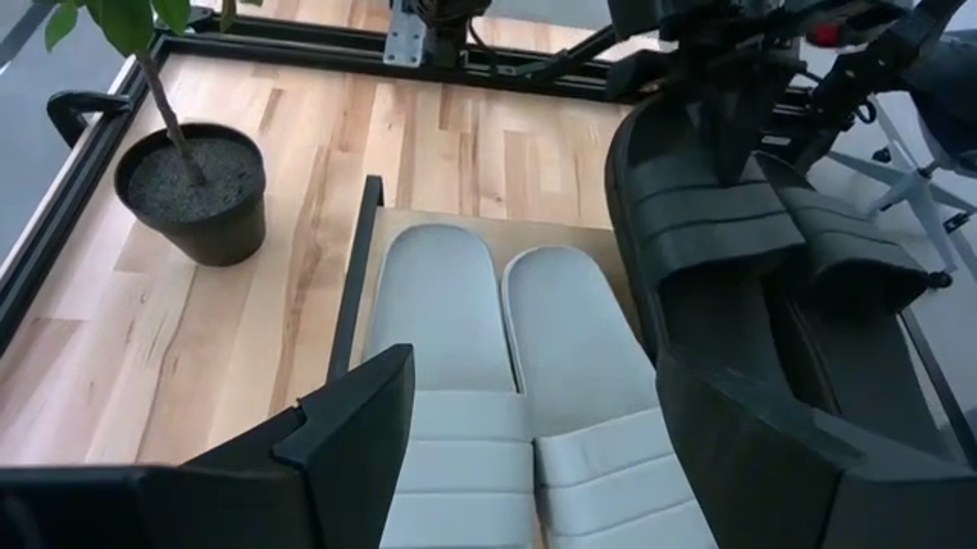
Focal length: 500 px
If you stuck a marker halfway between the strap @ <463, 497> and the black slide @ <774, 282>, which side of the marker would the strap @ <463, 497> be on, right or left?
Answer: left
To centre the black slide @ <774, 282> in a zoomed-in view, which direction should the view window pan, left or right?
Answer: right
